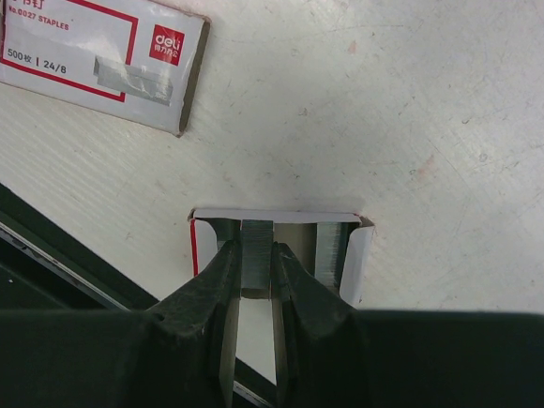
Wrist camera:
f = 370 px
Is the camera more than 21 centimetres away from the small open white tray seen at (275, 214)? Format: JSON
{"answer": false}
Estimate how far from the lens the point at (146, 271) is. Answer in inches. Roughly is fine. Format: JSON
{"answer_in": 6}
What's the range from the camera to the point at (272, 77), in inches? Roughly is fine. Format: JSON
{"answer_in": 5}
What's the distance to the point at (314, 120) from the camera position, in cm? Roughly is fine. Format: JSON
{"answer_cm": 14}
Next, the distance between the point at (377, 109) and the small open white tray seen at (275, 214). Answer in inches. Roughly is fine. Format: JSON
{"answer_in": 2}
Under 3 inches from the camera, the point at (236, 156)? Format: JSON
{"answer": false}
